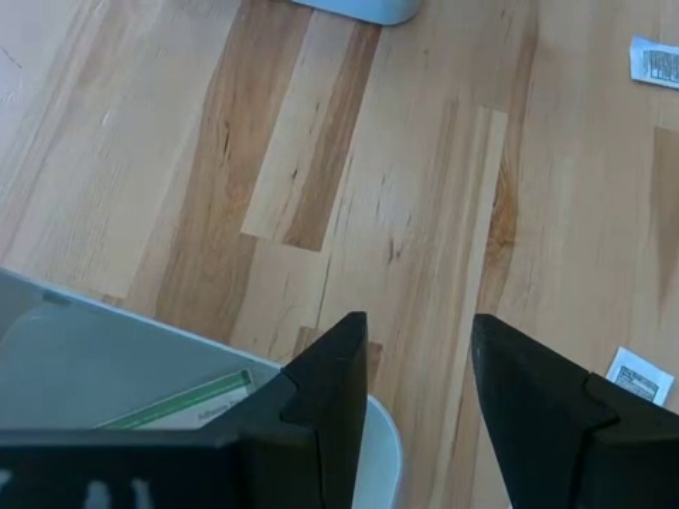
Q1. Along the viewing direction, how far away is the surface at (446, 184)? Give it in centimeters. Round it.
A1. 26 cm

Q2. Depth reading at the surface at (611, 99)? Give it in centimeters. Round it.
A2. 27 cm

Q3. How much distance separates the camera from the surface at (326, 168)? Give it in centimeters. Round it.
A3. 26 cm

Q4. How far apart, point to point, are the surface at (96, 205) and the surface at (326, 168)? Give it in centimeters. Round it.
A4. 12 cm

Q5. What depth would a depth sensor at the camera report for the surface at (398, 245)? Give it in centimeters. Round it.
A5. 25 cm

